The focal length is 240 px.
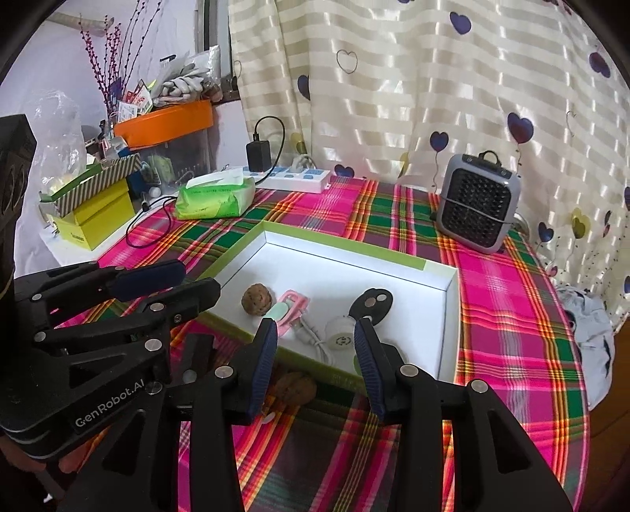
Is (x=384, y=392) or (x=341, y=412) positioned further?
(x=341, y=412)

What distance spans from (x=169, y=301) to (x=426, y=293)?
0.797ft

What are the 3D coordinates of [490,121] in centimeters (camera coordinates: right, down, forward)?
(35.1, -28.2, 32.0)

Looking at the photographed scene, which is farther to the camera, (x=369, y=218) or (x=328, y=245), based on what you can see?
(x=369, y=218)

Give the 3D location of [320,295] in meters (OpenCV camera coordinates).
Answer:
(0.007, 0.033, 0.251)

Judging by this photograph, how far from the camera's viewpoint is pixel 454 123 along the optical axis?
34.8 cm

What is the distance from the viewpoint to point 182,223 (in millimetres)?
380

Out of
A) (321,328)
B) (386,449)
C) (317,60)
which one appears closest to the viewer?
(386,449)

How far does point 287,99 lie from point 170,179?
0.334 metres

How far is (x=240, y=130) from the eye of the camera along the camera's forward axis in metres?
0.545

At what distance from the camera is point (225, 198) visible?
0.368m

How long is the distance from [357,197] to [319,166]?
15.2 centimetres

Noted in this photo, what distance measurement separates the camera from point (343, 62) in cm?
33.6

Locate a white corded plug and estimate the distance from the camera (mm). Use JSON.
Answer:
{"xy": [306, 332], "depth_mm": 207}

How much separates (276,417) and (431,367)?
0.136 meters

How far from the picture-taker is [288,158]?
531 millimetres

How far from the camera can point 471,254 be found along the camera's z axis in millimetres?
306

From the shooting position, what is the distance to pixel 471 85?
28.3cm
